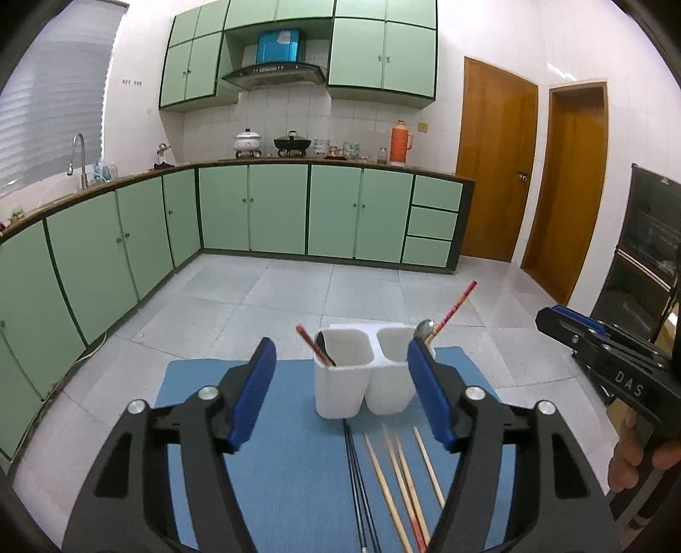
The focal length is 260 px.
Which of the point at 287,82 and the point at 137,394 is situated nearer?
the point at 137,394

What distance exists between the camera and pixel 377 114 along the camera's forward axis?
1.934m

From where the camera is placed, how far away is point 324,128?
2018 mm

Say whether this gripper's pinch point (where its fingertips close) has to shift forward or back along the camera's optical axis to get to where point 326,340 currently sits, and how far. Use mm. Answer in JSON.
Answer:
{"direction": "forward", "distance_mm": 206}

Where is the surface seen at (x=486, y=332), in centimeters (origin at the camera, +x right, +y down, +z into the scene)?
(85.2, 31.3, 135.6)

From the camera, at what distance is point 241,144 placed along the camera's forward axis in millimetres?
1801

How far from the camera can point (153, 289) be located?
1.474 m

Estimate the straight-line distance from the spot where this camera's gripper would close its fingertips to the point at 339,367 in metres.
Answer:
0.159

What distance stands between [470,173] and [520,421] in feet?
8.407

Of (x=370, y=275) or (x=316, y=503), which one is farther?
(x=370, y=275)

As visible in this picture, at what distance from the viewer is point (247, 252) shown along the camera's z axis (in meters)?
2.032

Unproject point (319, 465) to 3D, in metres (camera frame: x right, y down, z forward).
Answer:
(-0.028, 0.237, 0.271)

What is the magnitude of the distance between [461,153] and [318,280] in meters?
1.731

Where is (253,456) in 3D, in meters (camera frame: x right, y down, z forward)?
(-0.116, 0.231, 0.269)

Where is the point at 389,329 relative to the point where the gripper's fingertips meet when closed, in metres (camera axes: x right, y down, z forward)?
(0.065, 0.033, 0.219)

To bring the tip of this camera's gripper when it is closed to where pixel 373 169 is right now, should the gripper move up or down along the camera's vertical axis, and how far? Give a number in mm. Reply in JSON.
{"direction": "up", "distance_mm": 784}

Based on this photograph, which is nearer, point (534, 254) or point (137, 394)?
point (137, 394)

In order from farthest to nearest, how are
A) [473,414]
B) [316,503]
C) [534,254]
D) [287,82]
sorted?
[534,254] > [287,82] > [316,503] > [473,414]

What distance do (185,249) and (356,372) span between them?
1953 mm

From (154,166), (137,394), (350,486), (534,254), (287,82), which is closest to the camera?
(350,486)

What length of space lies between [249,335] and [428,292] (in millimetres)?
1188

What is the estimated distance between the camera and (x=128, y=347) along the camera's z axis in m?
0.972

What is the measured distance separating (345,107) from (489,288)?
1.941 meters

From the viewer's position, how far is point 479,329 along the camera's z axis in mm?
1384

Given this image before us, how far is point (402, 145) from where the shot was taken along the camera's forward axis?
1645mm

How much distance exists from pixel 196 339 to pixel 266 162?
1.281 metres

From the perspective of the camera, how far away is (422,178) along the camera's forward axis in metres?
1.672
